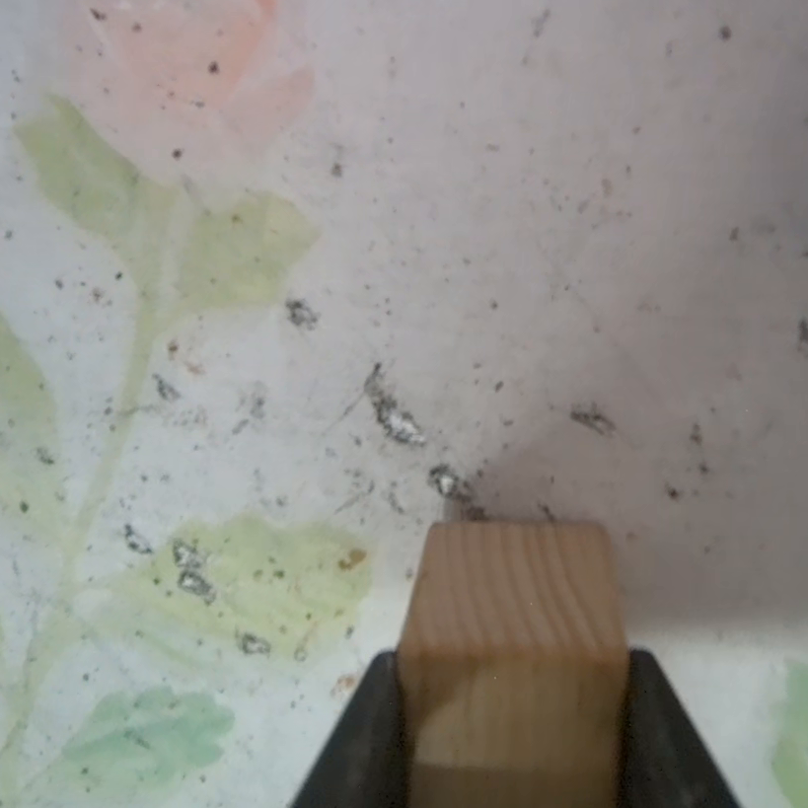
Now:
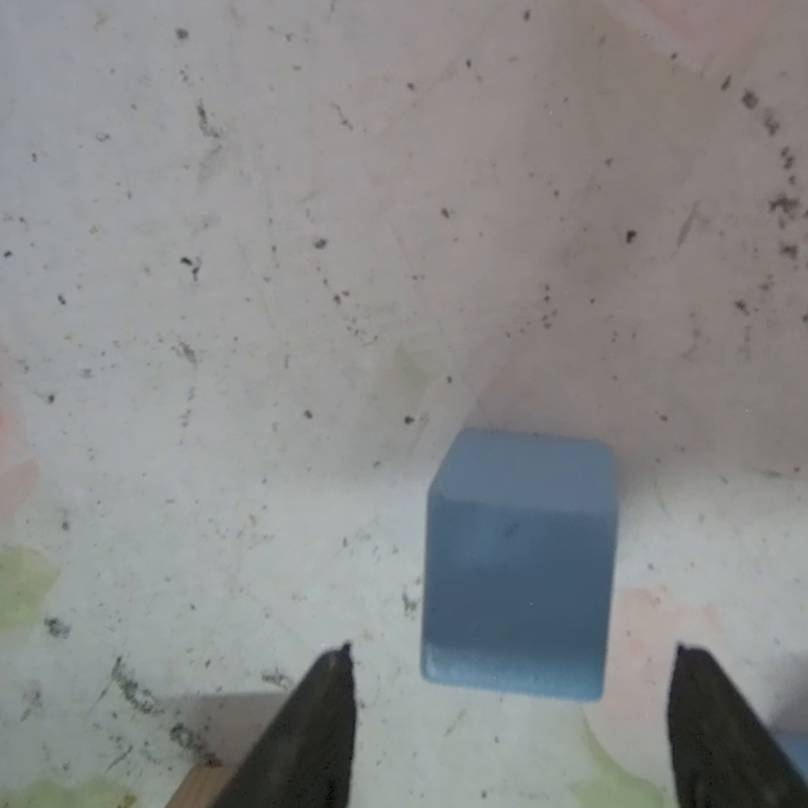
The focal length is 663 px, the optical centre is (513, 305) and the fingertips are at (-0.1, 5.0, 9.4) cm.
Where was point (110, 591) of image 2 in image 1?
[382, 269]
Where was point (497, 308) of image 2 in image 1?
out of view
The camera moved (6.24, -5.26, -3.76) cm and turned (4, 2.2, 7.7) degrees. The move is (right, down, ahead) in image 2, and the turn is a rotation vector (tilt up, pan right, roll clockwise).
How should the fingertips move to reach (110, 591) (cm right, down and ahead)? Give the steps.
Match in image 1: (382, 269)
Lens distortion: small, but non-square pixels can throw off triangulation
Depth by eye ≈ 14.4 cm
Right of the camera ≈ -8.8 cm
Down from the camera ≈ 5.8 cm
Offset = (right, down, depth) - fingertips = (-8.8, 5.8, 14.4) - (-0.1, 5.0, 9.4) = (-8.7, 0.8, 5.0) cm
If I closed now, would that point be between the fingertips? no
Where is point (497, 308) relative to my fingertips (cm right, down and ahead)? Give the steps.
Match in image 1: out of view, so can't triangulate
Depth by eye ≈ 12.6 cm
Right of the camera = (x - centre x) × depth / focal length = (497 - 513) × 12.6 / 663 = -0.3 cm
Down from the camera = (y - centre y) × depth / focal length = (308 - 305) × 12.6 / 663 = 0.1 cm
Offset = (right, down, depth) - fingertips = (-0.3, 0.1, 12.6) - (-0.1, 5.0, 9.4) = (-0.2, -4.9, 3.2) cm
If I closed now, would that point be between the fingertips? no
